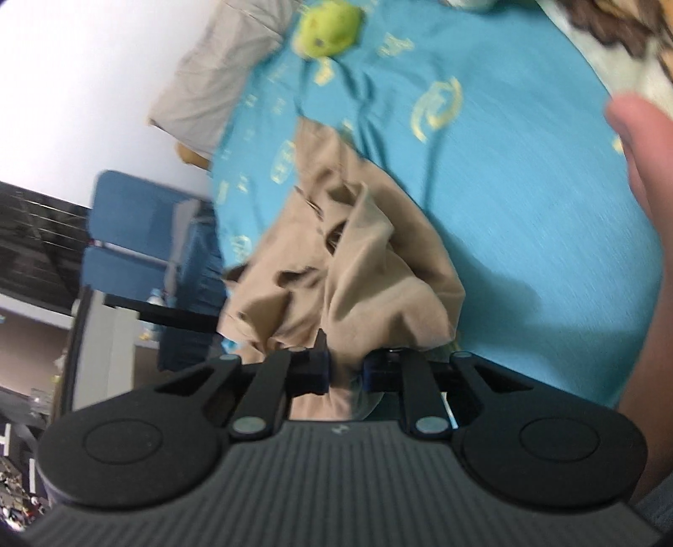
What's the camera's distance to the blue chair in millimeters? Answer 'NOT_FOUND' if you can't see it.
1272 mm
